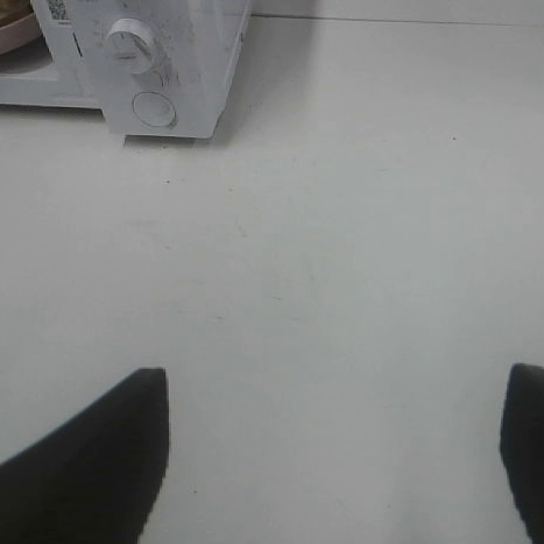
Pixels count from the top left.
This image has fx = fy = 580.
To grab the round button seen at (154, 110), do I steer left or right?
left

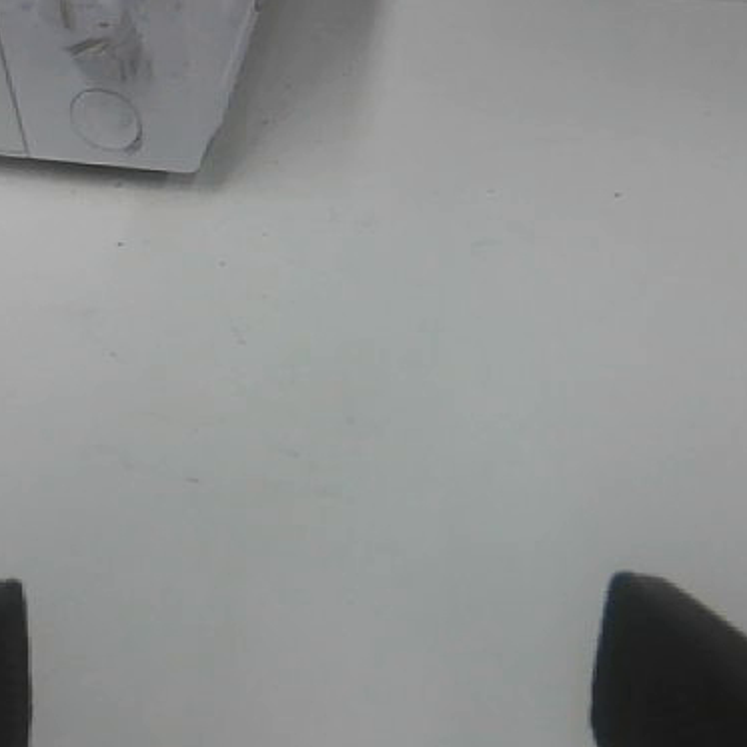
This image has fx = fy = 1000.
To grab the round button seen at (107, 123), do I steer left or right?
left

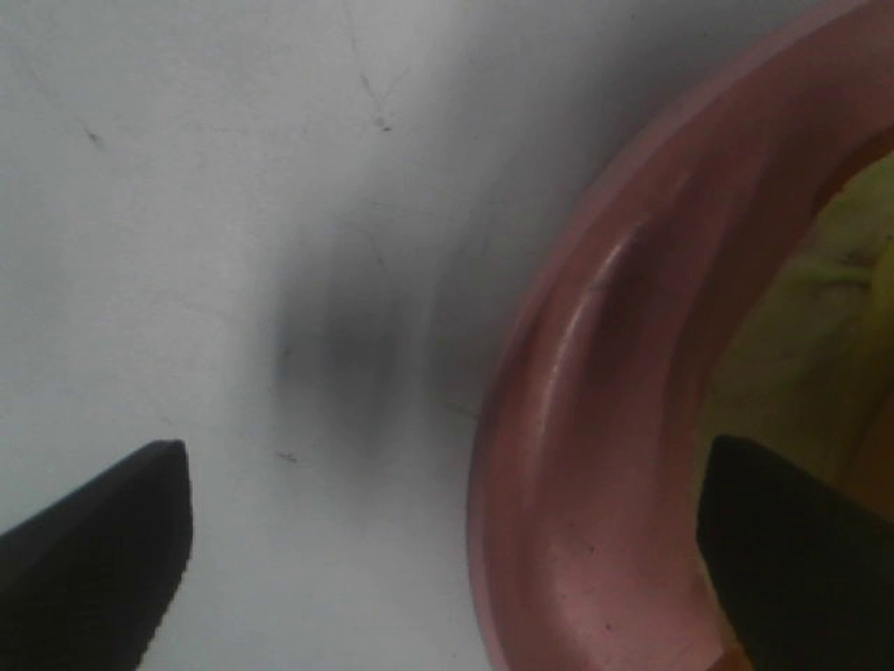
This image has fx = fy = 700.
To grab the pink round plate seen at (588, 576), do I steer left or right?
right

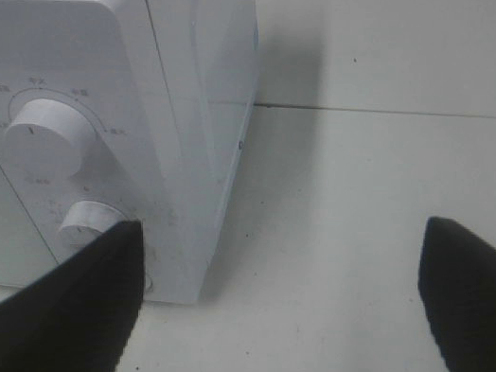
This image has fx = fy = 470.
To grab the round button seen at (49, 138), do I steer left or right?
left

